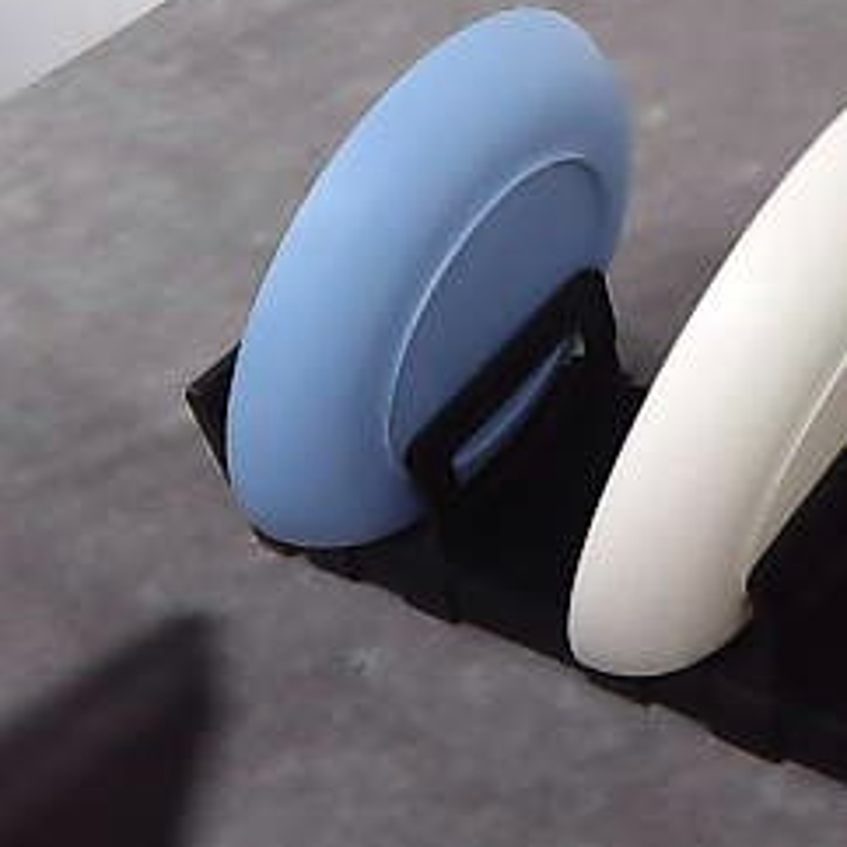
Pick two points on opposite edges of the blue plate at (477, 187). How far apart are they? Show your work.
Physical size ≈ 18.3 cm
Opposite edges: (247, 508), (593, 45)
Size in the image = √((593 − 247)² + (508 − 45)²) = 578 px
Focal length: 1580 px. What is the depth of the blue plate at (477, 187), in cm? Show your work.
Depth = focal length × physical size ÷ size in the image = 1580 × 18.3 ÷ 578 = 50.0 cm
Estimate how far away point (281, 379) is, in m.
0.46
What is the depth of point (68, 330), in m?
0.75
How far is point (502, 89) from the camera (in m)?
0.47
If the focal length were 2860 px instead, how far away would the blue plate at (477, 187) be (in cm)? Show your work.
Depth = focal length × physical size ÷ size in the image = 2860 × 18.3 ÷ 578 = 90.6 cm
